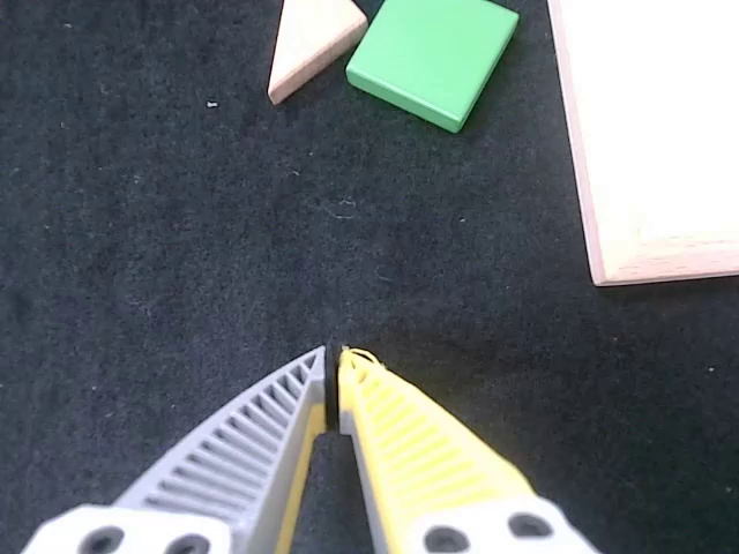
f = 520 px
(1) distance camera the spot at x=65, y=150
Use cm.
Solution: The depth is 15.6 centimeters.
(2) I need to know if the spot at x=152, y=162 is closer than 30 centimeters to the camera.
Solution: Yes.
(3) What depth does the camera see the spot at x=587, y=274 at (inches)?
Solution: The camera is 5.4 inches from the spot at x=587, y=274.
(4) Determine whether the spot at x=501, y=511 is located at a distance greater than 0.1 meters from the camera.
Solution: No.
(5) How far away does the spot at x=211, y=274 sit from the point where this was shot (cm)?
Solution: The camera is 14.7 centimeters from the spot at x=211, y=274.
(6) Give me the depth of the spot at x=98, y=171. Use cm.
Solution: It's about 15.5 centimeters away.
